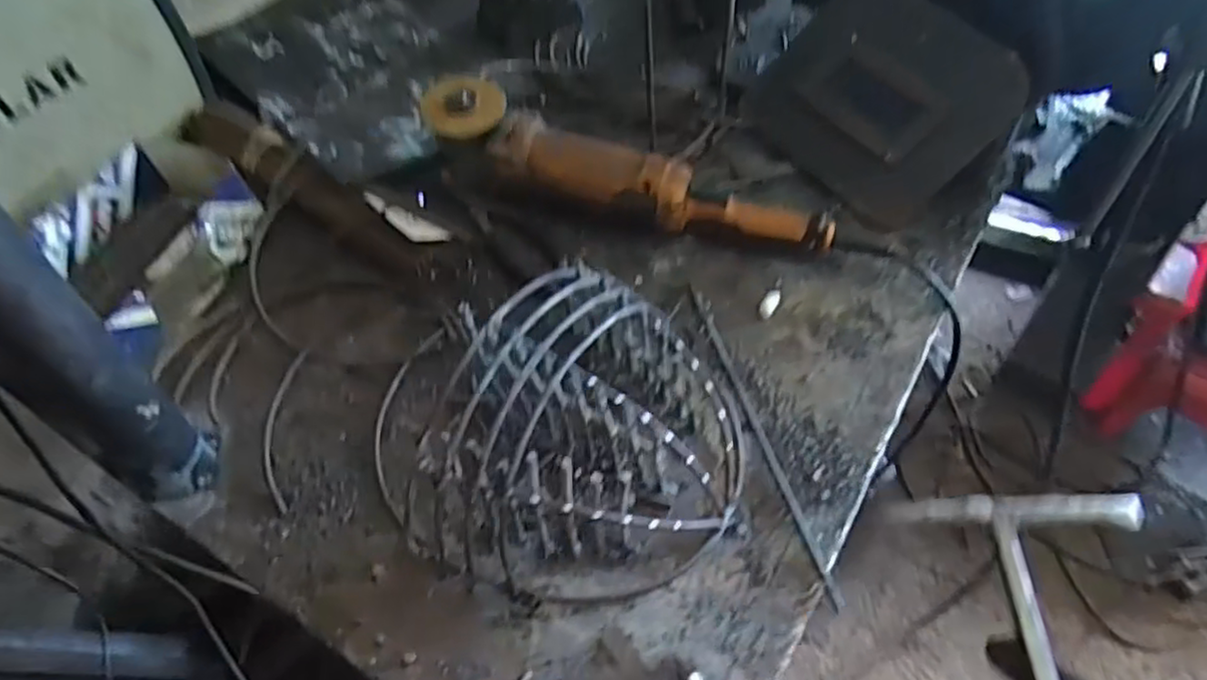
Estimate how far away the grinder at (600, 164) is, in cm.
62.4
